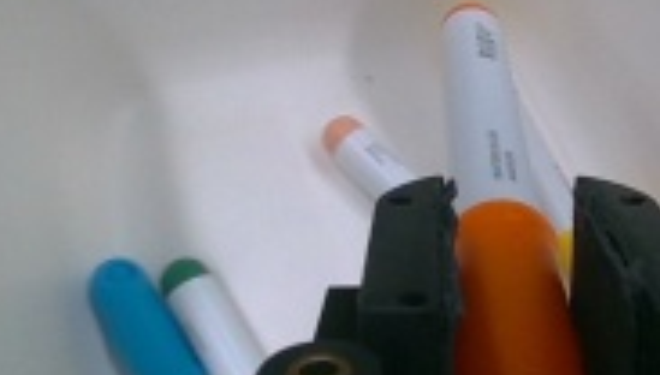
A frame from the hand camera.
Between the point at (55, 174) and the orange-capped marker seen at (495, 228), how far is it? 16 cm
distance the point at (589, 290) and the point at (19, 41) 18 cm
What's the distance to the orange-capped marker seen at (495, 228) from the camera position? 12 cm
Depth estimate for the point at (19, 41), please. 22 cm
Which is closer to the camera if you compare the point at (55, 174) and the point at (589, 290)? the point at (589, 290)
